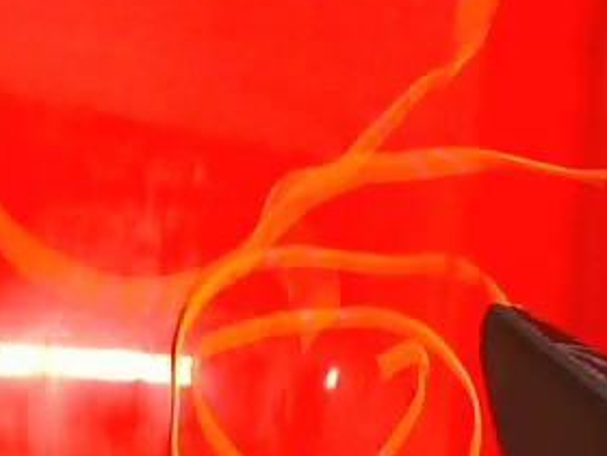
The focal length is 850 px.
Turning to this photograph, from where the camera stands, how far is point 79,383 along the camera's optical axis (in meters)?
0.24

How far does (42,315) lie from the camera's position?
23.4 centimetres

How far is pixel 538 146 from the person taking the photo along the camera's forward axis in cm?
35.3

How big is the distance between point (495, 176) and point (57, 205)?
17.8cm

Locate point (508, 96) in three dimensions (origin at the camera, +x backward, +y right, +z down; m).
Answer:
(-0.341, 0.079, -0.051)

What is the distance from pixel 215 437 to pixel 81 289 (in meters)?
0.07

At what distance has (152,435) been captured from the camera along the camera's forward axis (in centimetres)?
25.6

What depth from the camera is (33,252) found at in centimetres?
23.2

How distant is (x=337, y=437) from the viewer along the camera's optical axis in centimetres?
29.9

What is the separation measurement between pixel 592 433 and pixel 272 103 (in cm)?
19.0

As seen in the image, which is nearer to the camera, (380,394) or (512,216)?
(380,394)

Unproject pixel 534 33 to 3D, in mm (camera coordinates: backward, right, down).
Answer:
(-349, 91, -78)

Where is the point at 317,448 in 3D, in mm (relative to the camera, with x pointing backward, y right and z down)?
(-294, 3, 77)

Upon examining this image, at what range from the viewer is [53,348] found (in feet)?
0.78

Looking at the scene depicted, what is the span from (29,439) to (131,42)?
0.391ft

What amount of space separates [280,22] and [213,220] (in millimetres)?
69

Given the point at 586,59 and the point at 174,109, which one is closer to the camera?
the point at 174,109

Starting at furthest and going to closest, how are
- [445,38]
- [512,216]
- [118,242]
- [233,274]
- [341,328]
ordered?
[512,216], [445,38], [341,328], [233,274], [118,242]

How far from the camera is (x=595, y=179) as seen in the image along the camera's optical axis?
1.223ft

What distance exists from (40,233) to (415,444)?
0.17 meters

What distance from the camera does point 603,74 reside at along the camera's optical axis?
1.223 ft

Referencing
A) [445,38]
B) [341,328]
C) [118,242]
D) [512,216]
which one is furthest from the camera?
[512,216]

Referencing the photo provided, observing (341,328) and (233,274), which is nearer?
(233,274)
